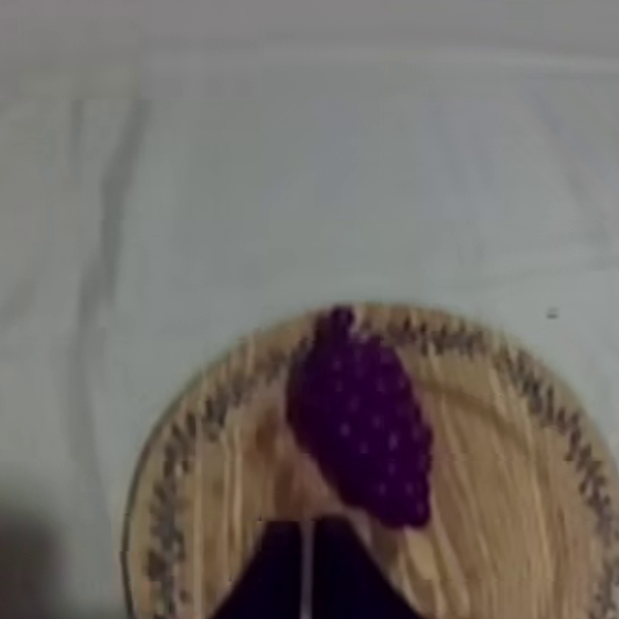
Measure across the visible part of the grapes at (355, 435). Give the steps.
True size ≈ 7.8 cm
Edge pixels: (318, 464), (413, 390)
Size in pixels = √((413 − 318)² + (464 − 390)²) = 120 px
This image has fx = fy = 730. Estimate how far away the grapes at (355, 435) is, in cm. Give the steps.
Distance from the camera = focal length × true size / size in pixels = 730 × 7.8 / 120 = 47.5 cm
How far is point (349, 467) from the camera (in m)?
0.459
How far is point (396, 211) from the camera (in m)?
0.567
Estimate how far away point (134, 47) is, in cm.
56.3
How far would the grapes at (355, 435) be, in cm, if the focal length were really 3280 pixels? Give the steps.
Distance from the camera = focal length × true size / size in pixels = 3280 × 7.8 / 120 = 213.2 cm
